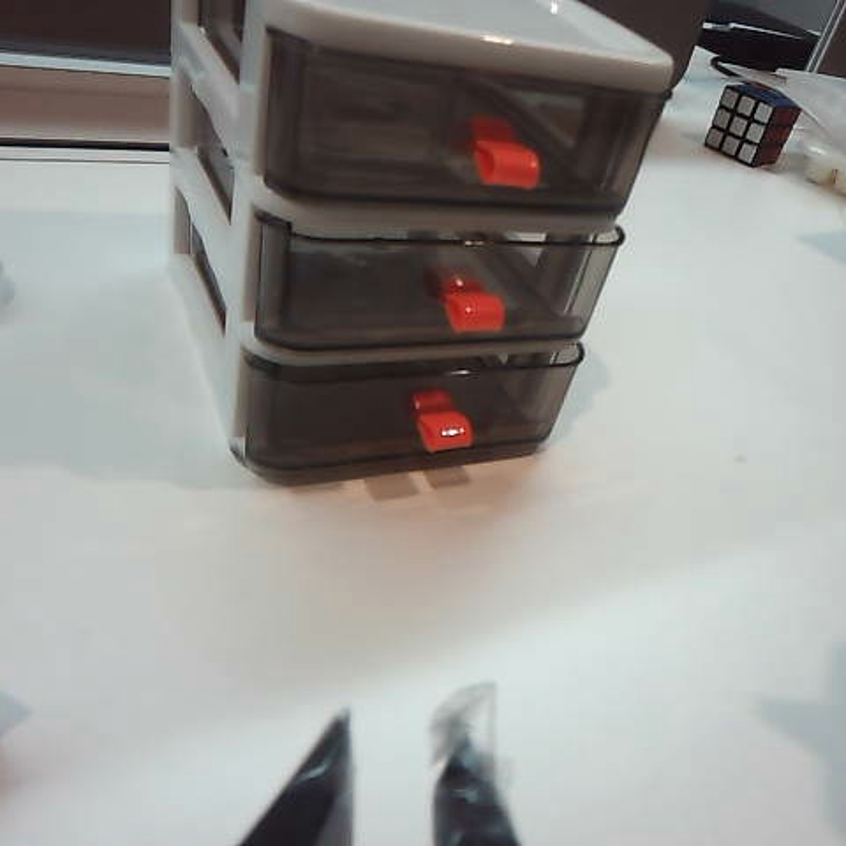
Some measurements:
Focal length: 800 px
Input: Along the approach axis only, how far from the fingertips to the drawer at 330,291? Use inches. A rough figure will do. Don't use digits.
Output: Seven inches
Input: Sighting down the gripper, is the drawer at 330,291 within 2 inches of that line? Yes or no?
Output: Yes
